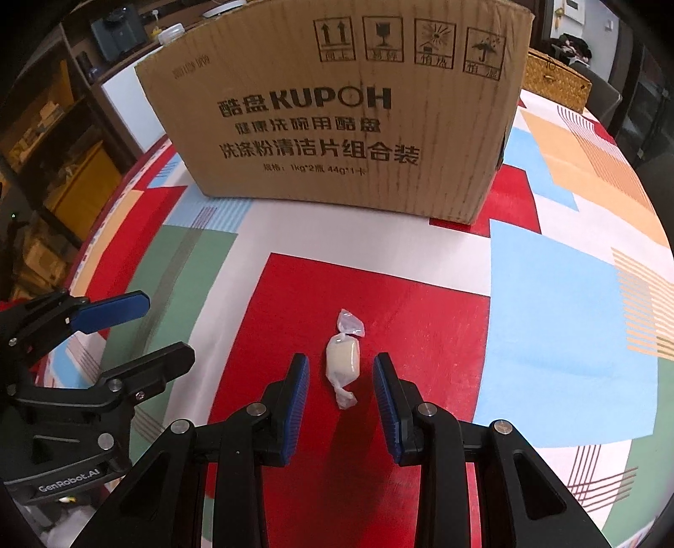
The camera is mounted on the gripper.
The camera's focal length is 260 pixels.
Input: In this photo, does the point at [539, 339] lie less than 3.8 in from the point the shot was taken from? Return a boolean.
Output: False
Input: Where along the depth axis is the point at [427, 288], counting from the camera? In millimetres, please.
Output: 152 mm.
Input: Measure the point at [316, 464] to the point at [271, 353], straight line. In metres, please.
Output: 0.070 m.
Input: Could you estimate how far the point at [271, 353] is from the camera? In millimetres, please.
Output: 148 mm.
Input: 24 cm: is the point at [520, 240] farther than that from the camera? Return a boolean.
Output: False
